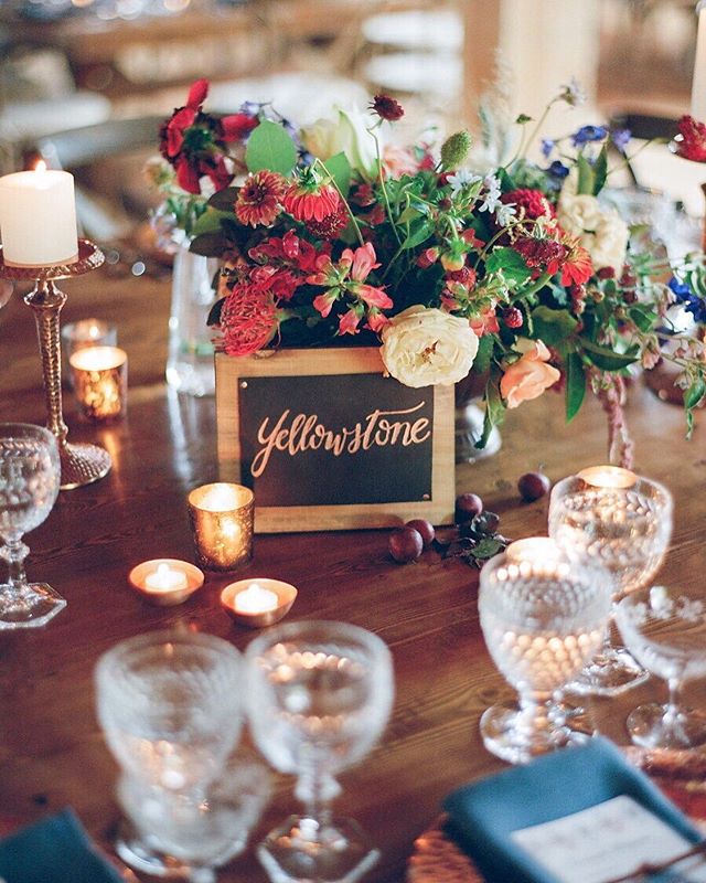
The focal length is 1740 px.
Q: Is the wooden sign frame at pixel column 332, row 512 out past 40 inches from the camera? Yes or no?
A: yes
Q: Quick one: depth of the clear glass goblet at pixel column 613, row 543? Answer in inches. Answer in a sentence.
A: The depth of the clear glass goblet at pixel column 613, row 543 is 44.5 inches.
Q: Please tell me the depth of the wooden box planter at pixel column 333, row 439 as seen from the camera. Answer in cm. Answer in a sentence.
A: The estimated depth of the wooden box planter at pixel column 333, row 439 from the camera is 128.4 centimeters.
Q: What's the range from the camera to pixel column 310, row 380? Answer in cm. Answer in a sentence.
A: The estimated depth of pixel column 310, row 380 from the camera is 126.9 centimeters.
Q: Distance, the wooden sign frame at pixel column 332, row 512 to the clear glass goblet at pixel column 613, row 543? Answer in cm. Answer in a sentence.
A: The clear glass goblet at pixel column 613, row 543 lies at a distance from the wooden sign frame at pixel column 332, row 512 of about 24.5 centimeters.
